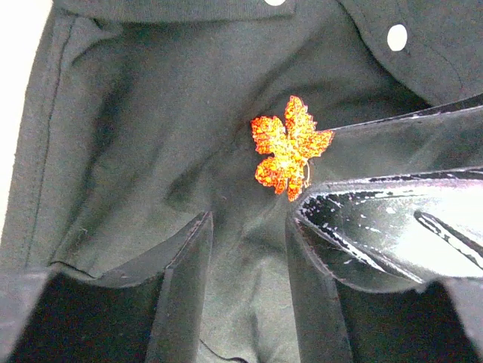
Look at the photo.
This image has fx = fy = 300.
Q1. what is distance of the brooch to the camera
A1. 147mm.

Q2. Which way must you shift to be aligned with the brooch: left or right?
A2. Right.

